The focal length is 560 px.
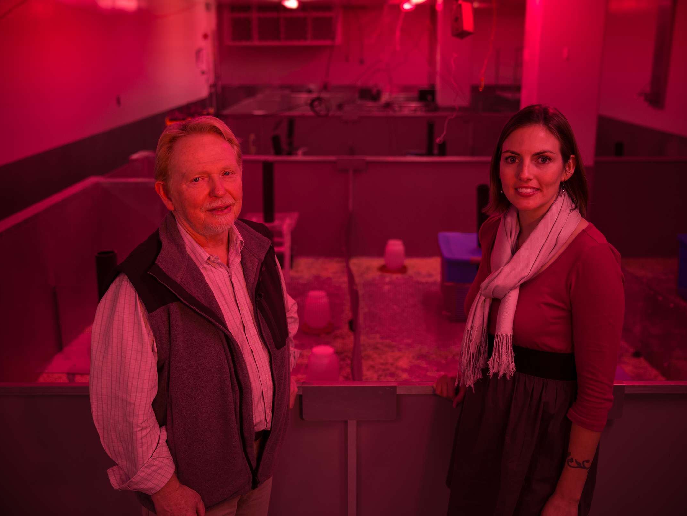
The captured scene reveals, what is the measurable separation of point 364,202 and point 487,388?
298 cm

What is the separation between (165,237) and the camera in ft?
3.11

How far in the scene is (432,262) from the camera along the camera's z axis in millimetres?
4041

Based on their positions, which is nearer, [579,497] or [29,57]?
[579,497]

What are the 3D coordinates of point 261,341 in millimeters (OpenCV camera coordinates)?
(-151, 153, 1017)

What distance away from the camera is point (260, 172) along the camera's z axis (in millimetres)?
3965

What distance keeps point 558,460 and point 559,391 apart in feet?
0.45

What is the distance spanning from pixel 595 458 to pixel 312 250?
314 centimetres

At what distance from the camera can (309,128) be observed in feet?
19.5

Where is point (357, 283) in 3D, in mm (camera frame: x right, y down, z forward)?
(89, 167, 3581)

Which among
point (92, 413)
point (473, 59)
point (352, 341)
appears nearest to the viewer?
point (92, 413)

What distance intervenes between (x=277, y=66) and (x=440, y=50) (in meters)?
3.58

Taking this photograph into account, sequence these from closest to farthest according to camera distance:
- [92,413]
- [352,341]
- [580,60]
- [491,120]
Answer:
1. [92,413]
2. [352,341]
3. [580,60]
4. [491,120]

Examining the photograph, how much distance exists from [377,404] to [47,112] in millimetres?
3973

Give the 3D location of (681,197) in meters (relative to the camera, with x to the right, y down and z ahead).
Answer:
(2.43, -0.43, 3.96)

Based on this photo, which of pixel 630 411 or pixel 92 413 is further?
pixel 630 411

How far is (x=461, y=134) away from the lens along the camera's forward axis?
586 centimetres

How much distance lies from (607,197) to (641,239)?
422 millimetres

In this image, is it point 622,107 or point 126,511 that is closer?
point 126,511

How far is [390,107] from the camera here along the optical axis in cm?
718

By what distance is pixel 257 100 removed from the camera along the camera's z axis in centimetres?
829

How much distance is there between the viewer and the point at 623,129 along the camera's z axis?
20.6 feet

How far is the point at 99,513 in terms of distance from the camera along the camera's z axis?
134cm
